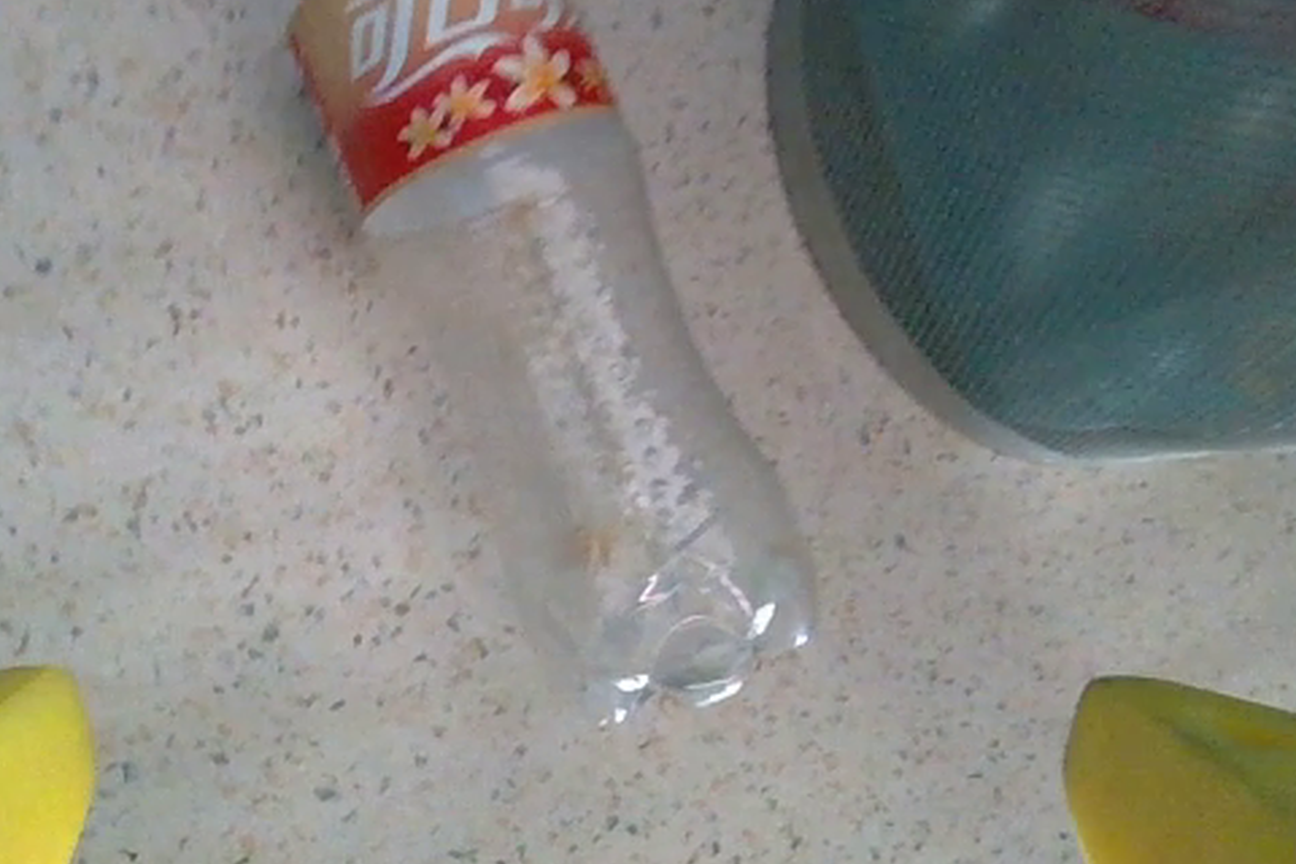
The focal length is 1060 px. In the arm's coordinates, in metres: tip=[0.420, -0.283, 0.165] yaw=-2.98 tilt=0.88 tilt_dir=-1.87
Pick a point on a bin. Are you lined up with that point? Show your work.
Bin: pixel (1124, 101)
Going straight down, the gripper lands at: (241, 688)
Error right in the picture ≈ 0.151 m
Error up in the picture ≈ 0.121 m
Picture right, in the arm's axes = (cos(yaw), sin(yaw)) = (cos(-2.98), sin(-2.98)) = (-0.987, -0.161)
Picture up, in the arm's axes = (-sin(yaw), cos(yaw)) = (0.161, -0.987)
Move = error right × picture right + error up × picture up = 0.151 × (-0.987, -0.161) + 0.121 × (0.161, -0.987) = (-0.130, -0.144) m
Target = tip + move = (0.420, -0.283) + (-0.130, -0.144) = (0.290, -0.427) m
Distance to move = √((-0.130)² + (-0.144)²) = 0.194 m
Lined up (within 0.02 m)? 0.194 ≥ 0.02, so no
